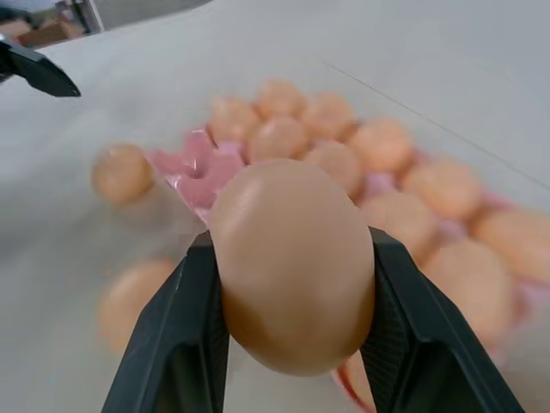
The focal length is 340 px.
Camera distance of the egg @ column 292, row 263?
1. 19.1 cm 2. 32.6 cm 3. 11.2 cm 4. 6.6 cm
4
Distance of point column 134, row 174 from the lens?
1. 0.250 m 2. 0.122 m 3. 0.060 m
1
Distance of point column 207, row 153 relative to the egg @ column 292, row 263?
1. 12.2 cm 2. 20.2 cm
2
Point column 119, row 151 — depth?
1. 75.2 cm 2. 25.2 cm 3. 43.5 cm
2
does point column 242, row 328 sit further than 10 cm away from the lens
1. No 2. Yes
1
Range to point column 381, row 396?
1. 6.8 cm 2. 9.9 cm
1
